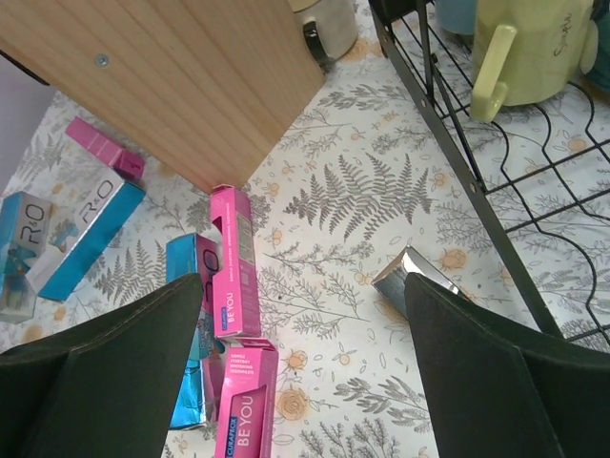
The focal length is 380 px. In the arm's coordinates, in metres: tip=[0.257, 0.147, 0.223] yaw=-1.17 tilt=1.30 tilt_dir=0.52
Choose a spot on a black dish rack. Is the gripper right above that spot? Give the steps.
Black dish rack: pixel (431, 61)
Where the gripper would land: (398, 342)
Gap right in the image: about 0.063 m
Gap up in the image: about 0.193 m
Image right, in the arm's axes = (cos(yaw), sin(yaw)) = (cos(-1.17), sin(-1.17)) = (0.390, -0.921)
Image up, in the arm's axes = (-sin(yaw), cos(yaw)) = (0.921, 0.390)
Move = gap right * image right + gap up * image up = 0.063 * (0.390, -0.921) + 0.193 * (0.921, 0.390) = (0.202, 0.017) m
New position = tip + move = (0.257, 0.147) + (0.202, 0.017) = (0.459, 0.164) m
Length of the move = sqrt(0.202^2 + 0.017^2) = 0.203 m
Lined up (within 0.02 m)? 0.203 >= 0.02, so no
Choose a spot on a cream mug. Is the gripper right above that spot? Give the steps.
Cream mug: pixel (532, 43)
Where the gripper would land: (398, 342)
Gap right in the image: about 0.133 m
Gap up in the image: about 0.194 m
Image right, in the arm's axes = (cos(yaw), sin(yaw)) = (cos(-1.17), sin(-1.17)) = (0.390, -0.921)
Image up, in the arm's axes = (-sin(yaw), cos(yaw)) = (0.921, 0.390)
Move = gap right * image right + gap up * image up = 0.133 * (0.390, -0.921) + 0.194 * (0.921, 0.390) = (0.231, -0.047) m
New position = tip + move = (0.257, 0.147) + (0.231, -0.047) = (0.488, 0.100) m
Length of the move = sqrt(0.231^2 + (-0.047)^2) = 0.236 m
Lined up (within 0.02 m)? 0.236 >= 0.02, so no
